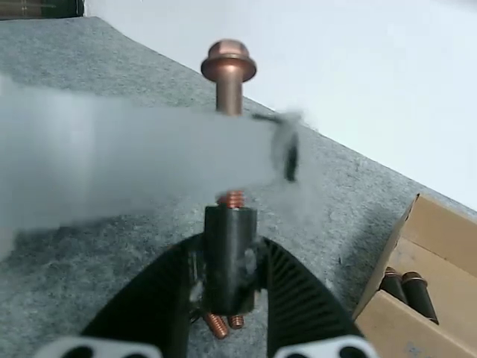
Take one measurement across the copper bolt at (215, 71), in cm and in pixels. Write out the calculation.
Real span ~ 1.6 cm
Edges: (201, 66), (243, 81)
Apparent span = sqrt((243 - 201)**2 + (81 - 66)**2) = 45 px
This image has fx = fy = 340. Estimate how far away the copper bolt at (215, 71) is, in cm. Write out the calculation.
Depth = focal length * real span / apparent span = 340 * 1.6 / 45 = 12.1 cm
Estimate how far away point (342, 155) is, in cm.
44.9
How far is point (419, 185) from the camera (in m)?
0.431
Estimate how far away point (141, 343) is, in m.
0.073
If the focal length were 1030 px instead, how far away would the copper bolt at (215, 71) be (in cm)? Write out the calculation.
Depth = focal length * real span / apparent span = 1030 * 1.6 / 45 = 36.6 cm
